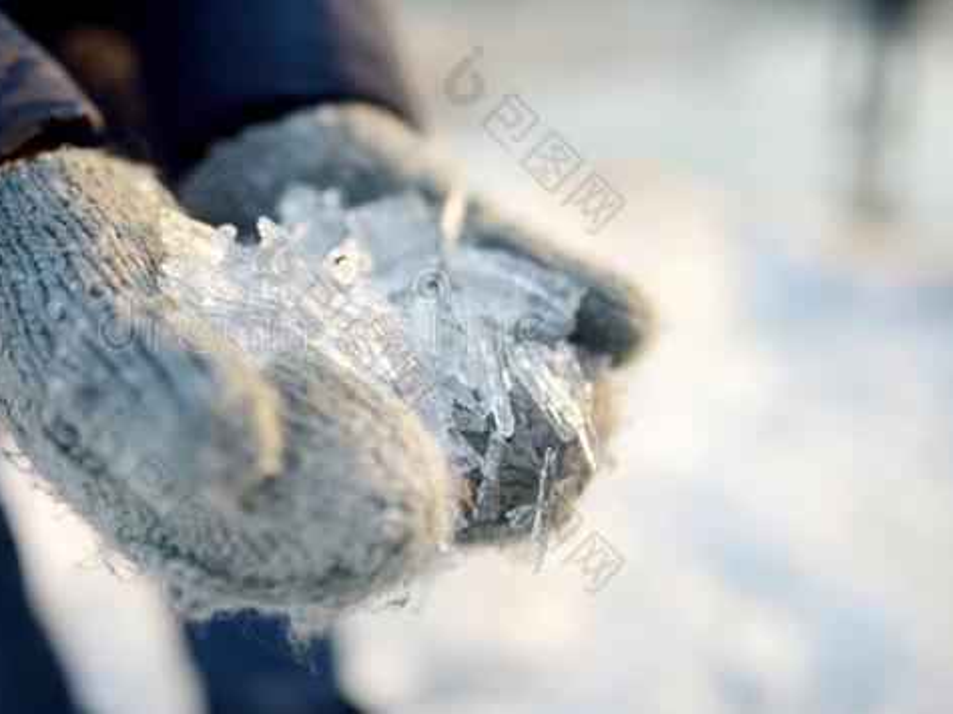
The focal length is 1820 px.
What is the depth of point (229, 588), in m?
0.53
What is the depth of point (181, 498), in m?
0.52
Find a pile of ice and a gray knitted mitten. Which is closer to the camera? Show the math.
Pile of ice: pixel (408, 323), depth ≈ 60.3 cm
Gray knitted mitten: pixel (171, 402), depth ≈ 50.5 cm
Depths: 50.5 < 60.3
Closer: gray knitted mitten
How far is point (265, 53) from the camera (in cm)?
71.3
